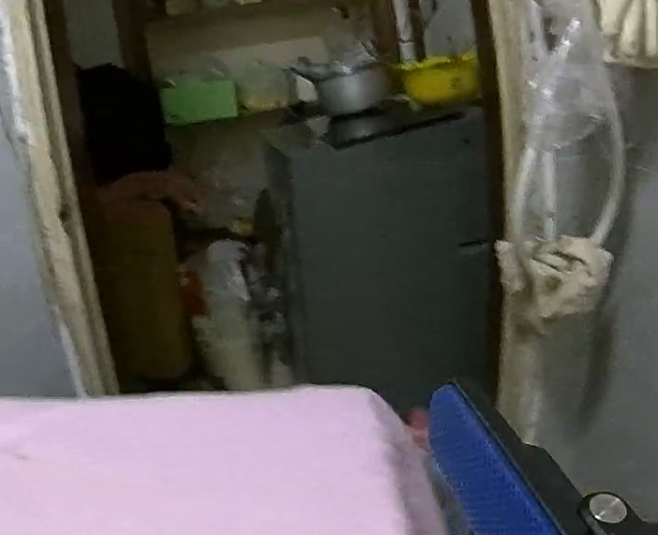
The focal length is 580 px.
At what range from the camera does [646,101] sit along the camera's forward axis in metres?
0.649

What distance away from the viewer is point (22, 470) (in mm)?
411

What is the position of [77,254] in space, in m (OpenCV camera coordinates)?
(-0.378, -0.017, 0.812)

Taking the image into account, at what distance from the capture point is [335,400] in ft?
1.747

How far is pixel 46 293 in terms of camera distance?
794mm

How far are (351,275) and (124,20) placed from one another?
1.261 metres

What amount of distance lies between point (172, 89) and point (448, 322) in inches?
45.89

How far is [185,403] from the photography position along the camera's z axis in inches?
20.77

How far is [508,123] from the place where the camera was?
0.826 metres

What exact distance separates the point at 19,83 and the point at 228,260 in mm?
1104

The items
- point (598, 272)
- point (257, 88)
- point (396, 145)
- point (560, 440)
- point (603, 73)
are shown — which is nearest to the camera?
point (603, 73)

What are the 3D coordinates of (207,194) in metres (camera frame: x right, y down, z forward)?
(-0.419, -0.254, 1.960)

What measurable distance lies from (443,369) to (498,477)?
4.238 ft

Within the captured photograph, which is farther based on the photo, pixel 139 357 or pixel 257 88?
pixel 257 88

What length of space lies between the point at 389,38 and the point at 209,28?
2.105 feet

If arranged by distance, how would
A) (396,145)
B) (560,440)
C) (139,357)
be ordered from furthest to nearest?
(139,357) > (396,145) > (560,440)

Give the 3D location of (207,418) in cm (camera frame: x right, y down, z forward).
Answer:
(-10.6, 13.9, 50.6)

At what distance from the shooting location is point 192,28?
1887mm

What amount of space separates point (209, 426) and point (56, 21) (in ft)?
2.168

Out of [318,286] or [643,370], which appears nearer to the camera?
[643,370]

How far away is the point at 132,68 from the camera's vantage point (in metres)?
1.814

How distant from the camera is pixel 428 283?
49.62 inches
